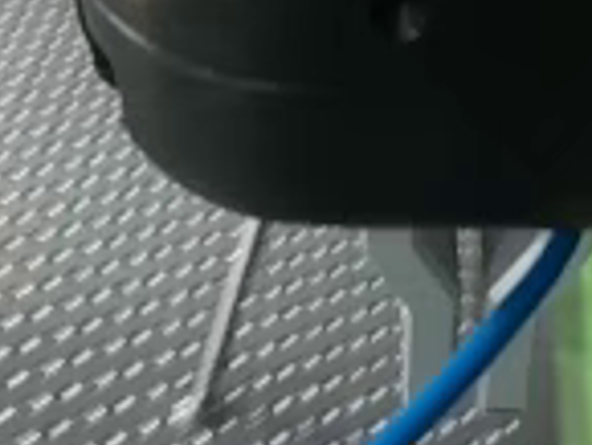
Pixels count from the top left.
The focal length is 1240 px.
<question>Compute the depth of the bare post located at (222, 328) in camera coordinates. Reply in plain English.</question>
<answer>From the viewpoint of this photo, the bare post located at (222, 328) is 0.453 metres away.</answer>
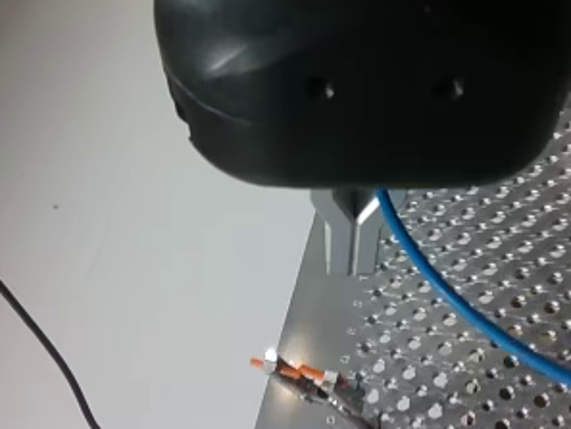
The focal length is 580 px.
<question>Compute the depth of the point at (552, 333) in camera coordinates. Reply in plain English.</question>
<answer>From the viewpoint of this photo, the point at (552, 333) is 0.360 metres away.</answer>
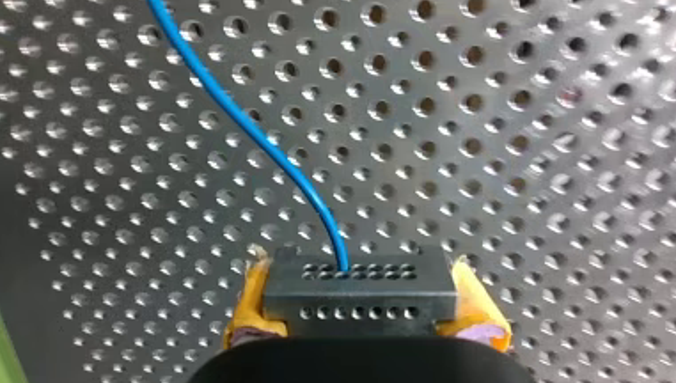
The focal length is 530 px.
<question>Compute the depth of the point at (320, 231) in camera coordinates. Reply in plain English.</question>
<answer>From the viewpoint of this photo, the point at (320, 231) is 0.271 metres away.</answer>
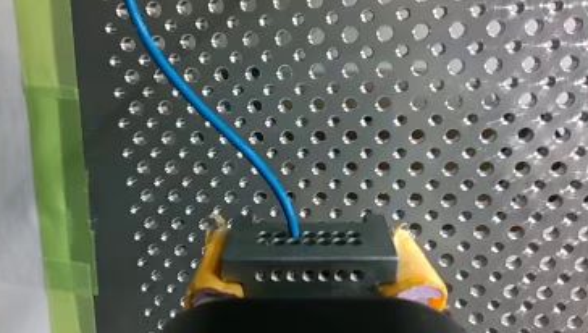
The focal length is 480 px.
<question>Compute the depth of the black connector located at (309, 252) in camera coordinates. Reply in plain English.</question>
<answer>From the viewpoint of this photo, the black connector located at (309, 252) is 0.112 metres away.</answer>
